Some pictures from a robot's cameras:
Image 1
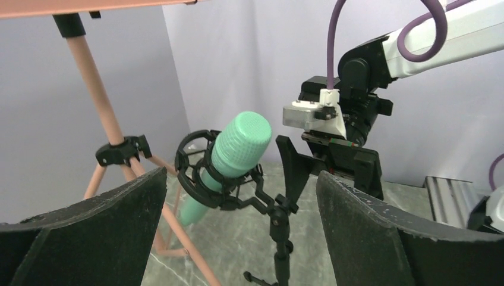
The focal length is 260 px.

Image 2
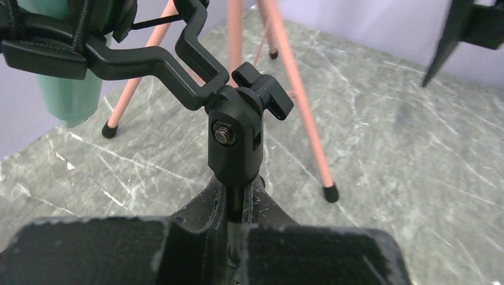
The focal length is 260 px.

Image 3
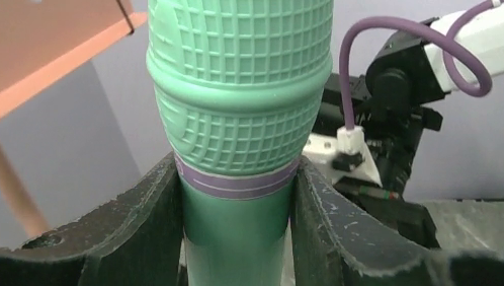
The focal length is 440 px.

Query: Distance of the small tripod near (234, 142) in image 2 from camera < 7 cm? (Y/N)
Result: N
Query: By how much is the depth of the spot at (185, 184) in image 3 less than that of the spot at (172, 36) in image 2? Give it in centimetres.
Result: 42.9 cm
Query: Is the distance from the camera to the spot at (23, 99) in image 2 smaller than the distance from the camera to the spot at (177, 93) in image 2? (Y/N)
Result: N
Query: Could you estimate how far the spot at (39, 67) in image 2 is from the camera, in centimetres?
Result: 8.1 cm
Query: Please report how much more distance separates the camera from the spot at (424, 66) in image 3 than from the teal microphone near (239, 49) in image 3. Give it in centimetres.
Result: 28.8 cm
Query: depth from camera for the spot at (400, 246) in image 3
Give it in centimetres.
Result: 7.7 cm
